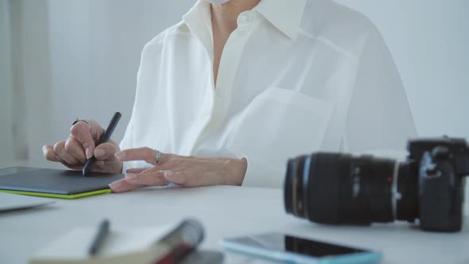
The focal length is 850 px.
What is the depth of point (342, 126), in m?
1.337
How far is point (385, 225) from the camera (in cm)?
90.8
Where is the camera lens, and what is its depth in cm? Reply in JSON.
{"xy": [350, 189], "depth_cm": 88.1}
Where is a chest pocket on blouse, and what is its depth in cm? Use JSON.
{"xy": [280, 126], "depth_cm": 134.2}
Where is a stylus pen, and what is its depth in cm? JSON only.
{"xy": [102, 141], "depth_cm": 127.5}
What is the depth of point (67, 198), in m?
1.061
